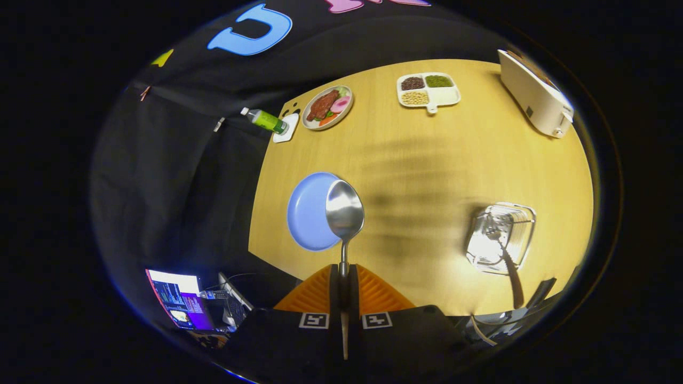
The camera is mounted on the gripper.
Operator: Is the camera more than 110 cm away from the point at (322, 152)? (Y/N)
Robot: N
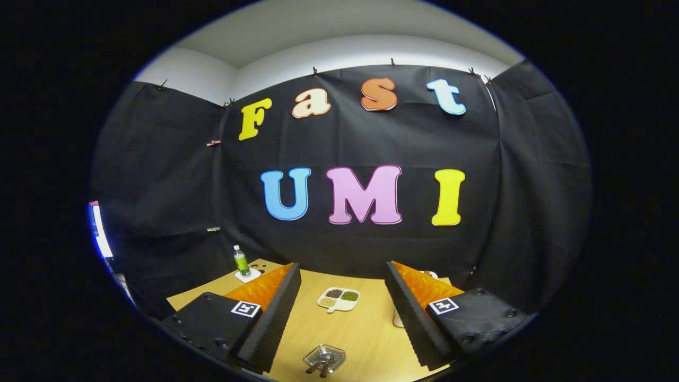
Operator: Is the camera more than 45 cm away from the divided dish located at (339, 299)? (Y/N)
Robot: Y
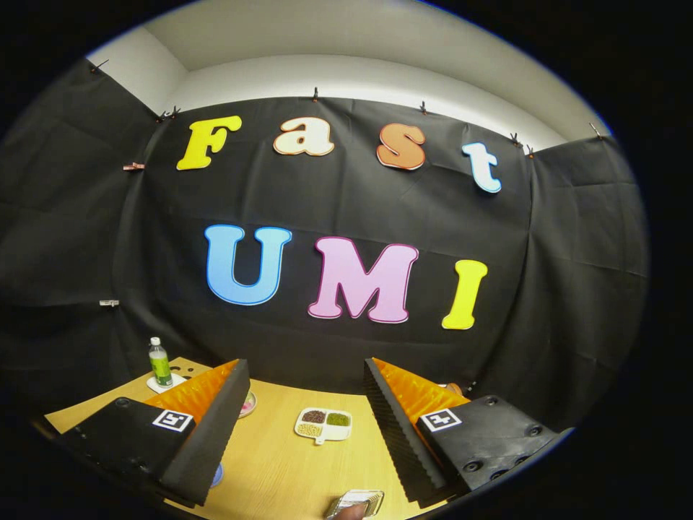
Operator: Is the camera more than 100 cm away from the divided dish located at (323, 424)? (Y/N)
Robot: N
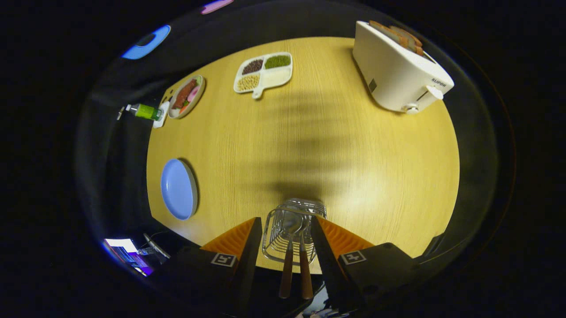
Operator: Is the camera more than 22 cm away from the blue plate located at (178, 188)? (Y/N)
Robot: Y
